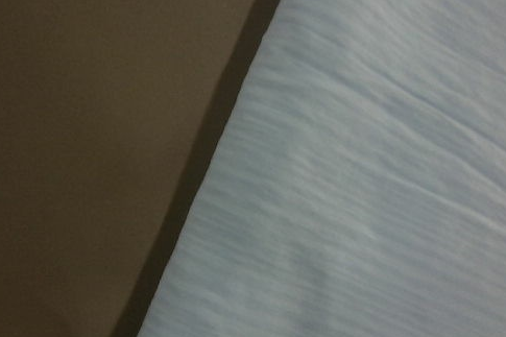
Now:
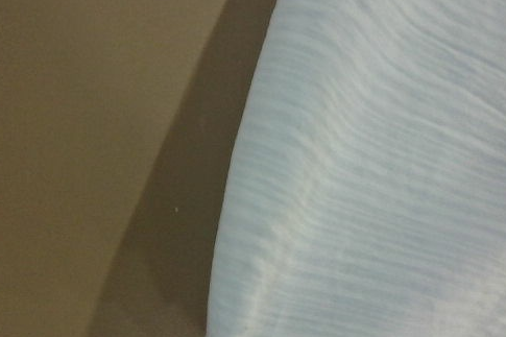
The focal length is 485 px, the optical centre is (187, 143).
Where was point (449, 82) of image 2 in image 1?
[444, 155]
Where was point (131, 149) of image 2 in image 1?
[109, 234]
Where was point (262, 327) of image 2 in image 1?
out of view
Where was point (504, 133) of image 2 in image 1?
[502, 207]
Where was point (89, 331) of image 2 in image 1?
out of view
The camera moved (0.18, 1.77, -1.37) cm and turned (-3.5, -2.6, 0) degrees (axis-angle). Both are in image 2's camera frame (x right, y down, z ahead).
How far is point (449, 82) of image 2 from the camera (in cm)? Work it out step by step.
Same point in image 1: (444, 155)
Lens distortion: small
Corrected for the turn = (444, 155) rotated by (3.5, 2.6, 0) degrees = (473, 125)
Parallax in y = 125 - 82 = 43 px
Pixels from centre = 125 - 143 = -18 px
Depth = (focal length · move down - pixels from centre · move ahead) / parallax = (485 · 1.77 - (-18) · (-1.37)) / 43 = (858.45 - 24.66) / 43 = 833.79 / 43 = 19.4 cm
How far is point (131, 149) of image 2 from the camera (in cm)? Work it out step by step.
Same point in image 1: (109, 234)
Lens distortion: small
Corrected for the turn = (109, 234) rotated by (3.5, 2.6, 0) degrees = (132, 203)
Parallax in y = 203 - 149 = 54 px
Pixels from centre = 203 - 143 = 60 px
Depth = (focal length · move down - pixels from centre · move ahead) / parallax = (485 · 1.77 - 60 · (-1.37)) / 54 = (858.45 - (-82.2)) / 54 = 940.65 / 54 = 17.4 cm
